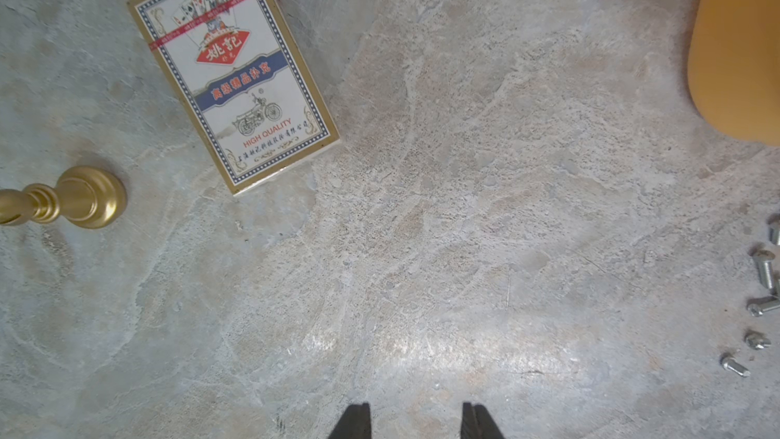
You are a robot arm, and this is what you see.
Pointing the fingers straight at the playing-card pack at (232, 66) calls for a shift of 8.4 cm to the left and 7.2 cm up.
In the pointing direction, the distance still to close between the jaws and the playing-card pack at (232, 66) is 10.4 cm.
